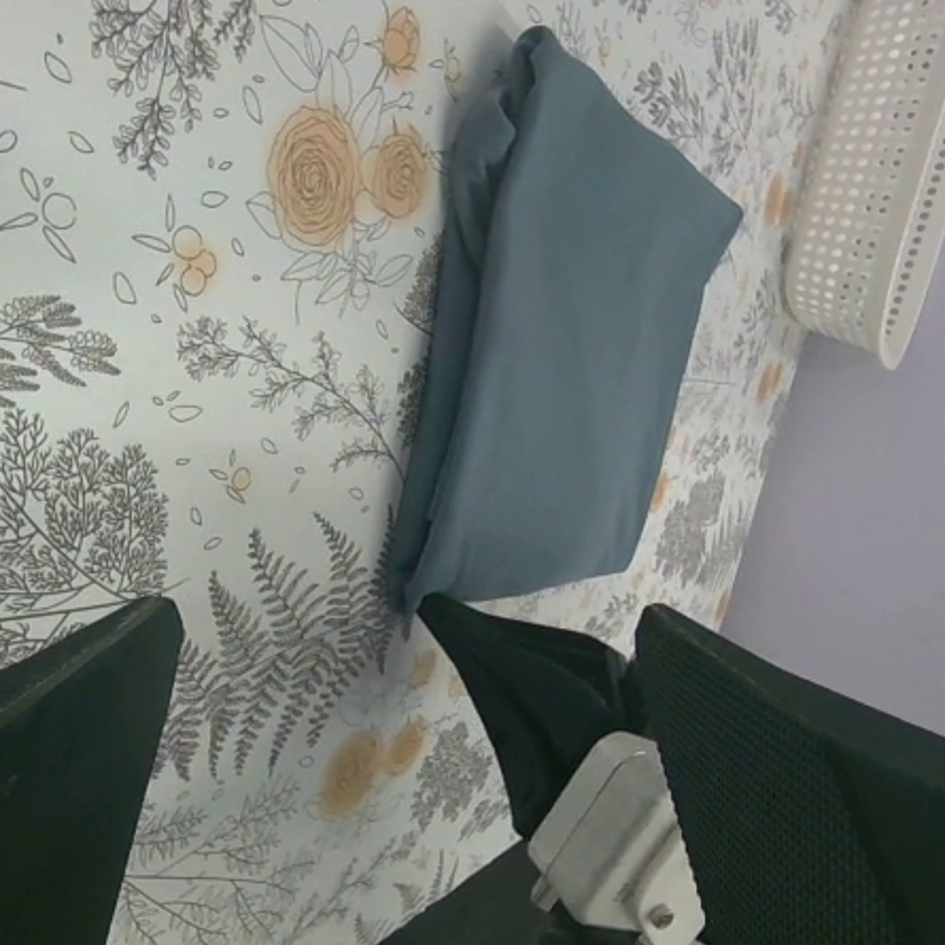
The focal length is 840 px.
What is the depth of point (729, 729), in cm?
10.5
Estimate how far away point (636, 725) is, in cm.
24.7
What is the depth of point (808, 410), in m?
0.861
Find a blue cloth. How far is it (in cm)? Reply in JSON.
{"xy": [587, 238], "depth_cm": 33.8}
